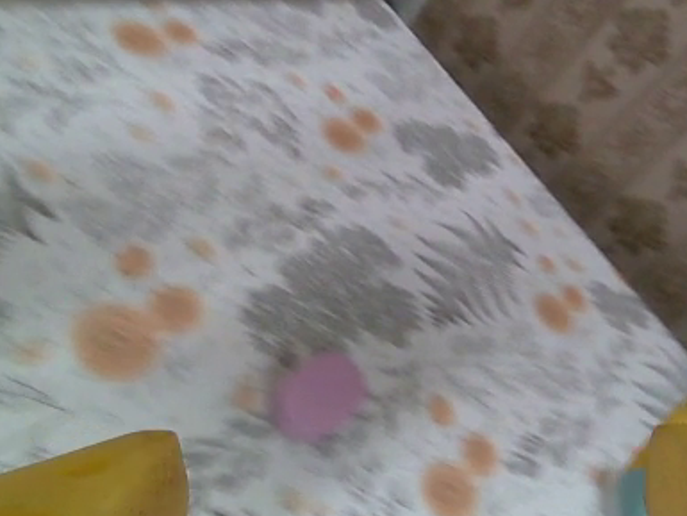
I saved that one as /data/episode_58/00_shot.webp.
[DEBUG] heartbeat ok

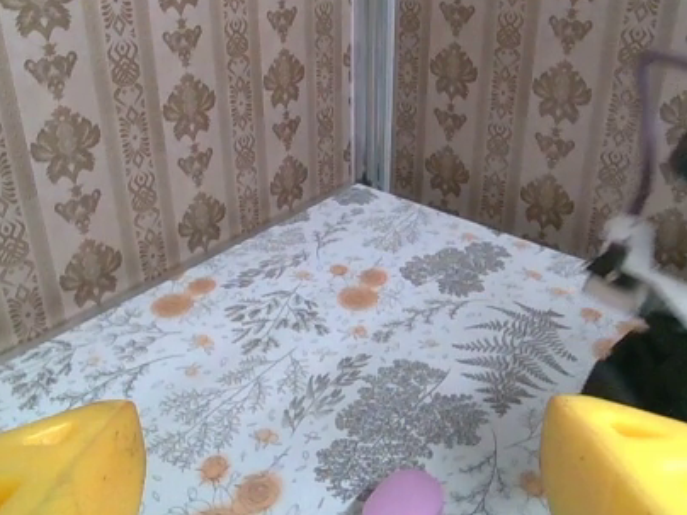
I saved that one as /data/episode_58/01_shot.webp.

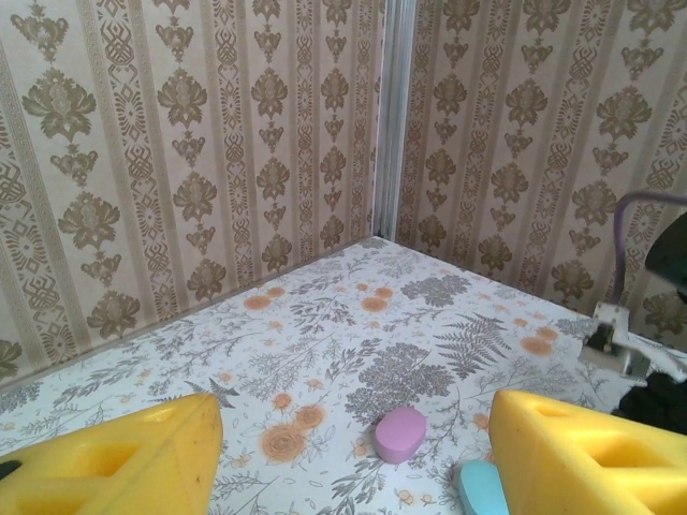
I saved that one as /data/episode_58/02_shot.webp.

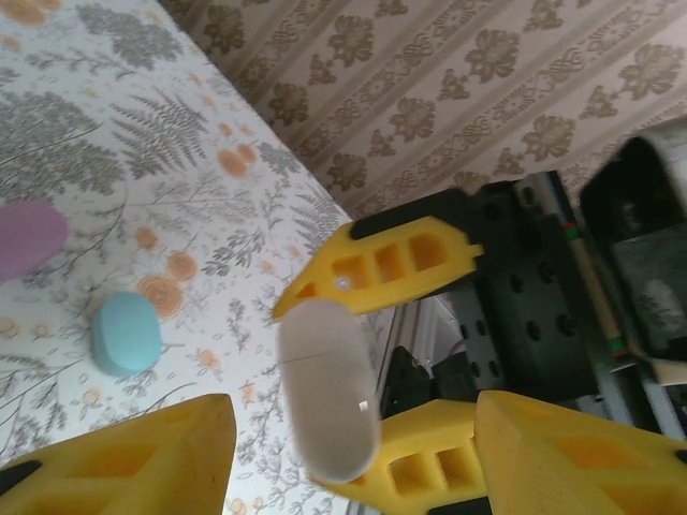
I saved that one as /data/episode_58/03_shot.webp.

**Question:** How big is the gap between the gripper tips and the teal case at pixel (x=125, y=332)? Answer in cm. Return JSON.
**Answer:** {"value_cm": 25.0}

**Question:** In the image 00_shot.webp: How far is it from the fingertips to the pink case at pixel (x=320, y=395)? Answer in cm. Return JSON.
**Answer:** {"value_cm": 32.0}

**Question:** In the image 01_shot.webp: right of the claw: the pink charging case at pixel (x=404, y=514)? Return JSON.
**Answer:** {"value": true}

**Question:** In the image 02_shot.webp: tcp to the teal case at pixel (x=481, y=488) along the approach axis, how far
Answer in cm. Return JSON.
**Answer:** {"value_cm": 16.4}

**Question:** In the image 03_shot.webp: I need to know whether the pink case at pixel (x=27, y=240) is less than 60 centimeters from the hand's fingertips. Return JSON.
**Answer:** {"value": true}

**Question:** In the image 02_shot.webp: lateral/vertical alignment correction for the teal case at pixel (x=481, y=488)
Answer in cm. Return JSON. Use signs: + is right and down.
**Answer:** {"right_cm": 11.3, "down_cm": 26.1}

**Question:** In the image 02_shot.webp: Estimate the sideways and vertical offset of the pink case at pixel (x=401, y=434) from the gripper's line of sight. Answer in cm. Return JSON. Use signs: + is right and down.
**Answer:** {"right_cm": 4.9, "down_cm": 25.8}

